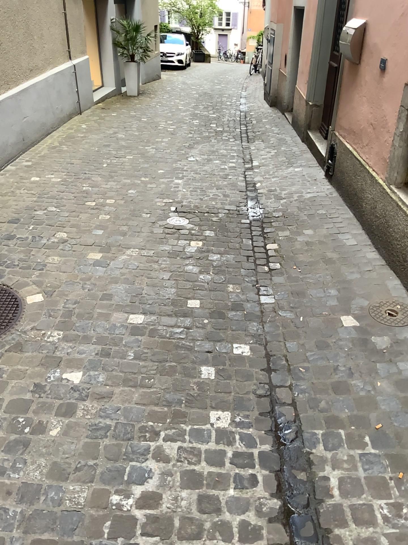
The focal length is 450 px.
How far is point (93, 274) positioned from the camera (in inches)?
119

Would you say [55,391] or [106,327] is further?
[106,327]

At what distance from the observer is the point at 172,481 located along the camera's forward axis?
5.63 ft

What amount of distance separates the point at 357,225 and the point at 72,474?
2.90m

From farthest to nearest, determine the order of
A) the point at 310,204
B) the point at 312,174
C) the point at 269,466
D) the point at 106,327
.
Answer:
the point at 312,174 → the point at 310,204 → the point at 106,327 → the point at 269,466

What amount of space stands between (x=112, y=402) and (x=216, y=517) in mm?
694

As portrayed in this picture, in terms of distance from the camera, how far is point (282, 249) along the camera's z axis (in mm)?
3434

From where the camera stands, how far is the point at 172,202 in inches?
167

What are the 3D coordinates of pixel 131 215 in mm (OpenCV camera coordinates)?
(-624, -450, 3941)

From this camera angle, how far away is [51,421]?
193 cm

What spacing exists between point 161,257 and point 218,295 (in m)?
0.63

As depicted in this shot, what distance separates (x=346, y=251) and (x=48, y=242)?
223 cm

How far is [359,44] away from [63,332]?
327cm

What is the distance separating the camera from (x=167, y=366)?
7.48ft

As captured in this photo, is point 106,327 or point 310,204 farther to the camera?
point 310,204

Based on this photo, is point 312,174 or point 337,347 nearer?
point 337,347

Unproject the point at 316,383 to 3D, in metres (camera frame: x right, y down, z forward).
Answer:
(0.55, 0.56, 2.18)

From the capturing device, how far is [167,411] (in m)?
2.02

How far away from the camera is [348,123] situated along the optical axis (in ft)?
13.3

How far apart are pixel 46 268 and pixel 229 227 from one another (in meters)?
1.51

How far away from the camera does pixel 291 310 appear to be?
8.91 ft

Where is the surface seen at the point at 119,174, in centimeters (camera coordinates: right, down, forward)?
(-91, -99, 487)

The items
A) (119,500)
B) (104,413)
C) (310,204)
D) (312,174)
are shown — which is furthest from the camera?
(312,174)
